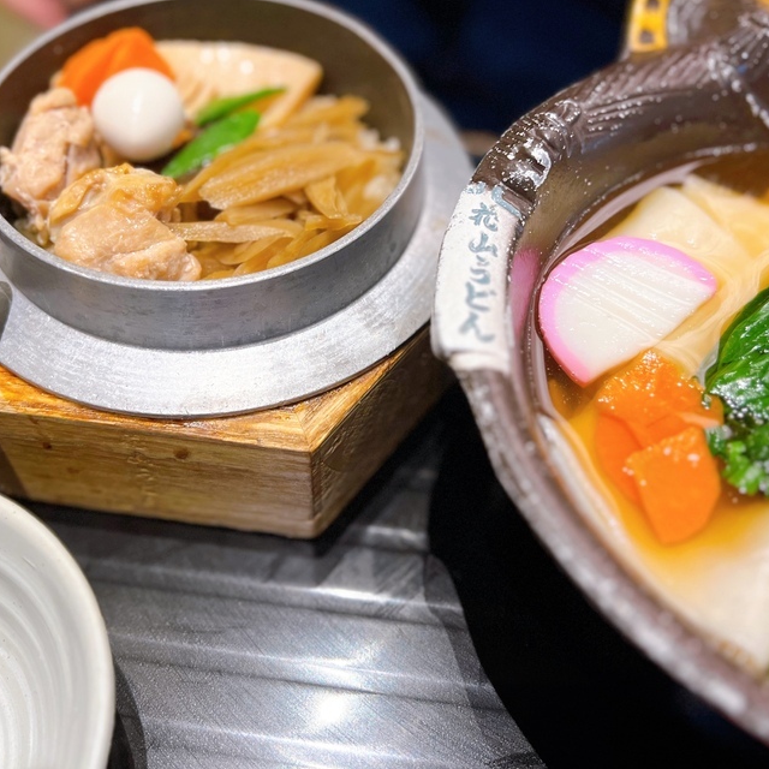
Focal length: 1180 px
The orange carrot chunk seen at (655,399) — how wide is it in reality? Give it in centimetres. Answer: approx. 2 centimetres
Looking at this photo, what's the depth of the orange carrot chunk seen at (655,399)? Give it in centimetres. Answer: approx. 30 centimetres
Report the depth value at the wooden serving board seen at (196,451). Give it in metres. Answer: approx. 0.31 metres
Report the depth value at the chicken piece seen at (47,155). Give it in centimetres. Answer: approx. 34 centimetres
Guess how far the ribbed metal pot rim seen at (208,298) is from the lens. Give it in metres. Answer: approx. 0.30 metres
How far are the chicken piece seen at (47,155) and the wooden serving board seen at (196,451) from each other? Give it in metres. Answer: approx. 0.10 metres
